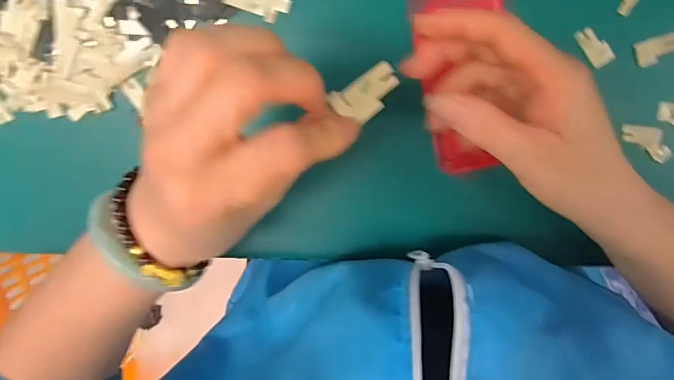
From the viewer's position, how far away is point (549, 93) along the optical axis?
198mm

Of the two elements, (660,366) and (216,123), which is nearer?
(216,123)

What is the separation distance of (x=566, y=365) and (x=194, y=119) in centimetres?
20.2

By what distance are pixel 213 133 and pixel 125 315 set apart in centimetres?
14.9

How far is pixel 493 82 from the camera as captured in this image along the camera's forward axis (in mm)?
238

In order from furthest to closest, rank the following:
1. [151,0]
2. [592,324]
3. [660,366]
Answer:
[151,0]
[592,324]
[660,366]

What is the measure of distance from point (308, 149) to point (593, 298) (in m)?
0.20

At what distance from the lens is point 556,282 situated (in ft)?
0.91

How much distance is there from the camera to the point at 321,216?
13.80 inches

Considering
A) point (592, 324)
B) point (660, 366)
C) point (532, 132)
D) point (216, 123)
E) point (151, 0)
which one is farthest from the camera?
point (151, 0)

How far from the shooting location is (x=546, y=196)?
21.8 centimetres

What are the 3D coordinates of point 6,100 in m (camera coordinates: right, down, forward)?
(-0.215, -0.060, 0.336)

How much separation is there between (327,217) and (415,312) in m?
0.13

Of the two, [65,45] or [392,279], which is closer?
[392,279]

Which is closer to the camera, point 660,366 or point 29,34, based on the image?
point 660,366

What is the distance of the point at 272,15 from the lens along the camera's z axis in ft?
1.02

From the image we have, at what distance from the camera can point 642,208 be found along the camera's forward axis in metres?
0.22

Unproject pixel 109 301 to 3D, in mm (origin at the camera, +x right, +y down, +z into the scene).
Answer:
(-115, 56, 265)

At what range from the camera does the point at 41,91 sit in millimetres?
332

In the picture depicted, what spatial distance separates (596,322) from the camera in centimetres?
24.5

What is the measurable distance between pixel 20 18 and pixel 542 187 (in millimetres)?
337

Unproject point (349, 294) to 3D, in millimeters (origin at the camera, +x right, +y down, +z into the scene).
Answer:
(9, 59, 277)

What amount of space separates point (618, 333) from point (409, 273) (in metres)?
0.12
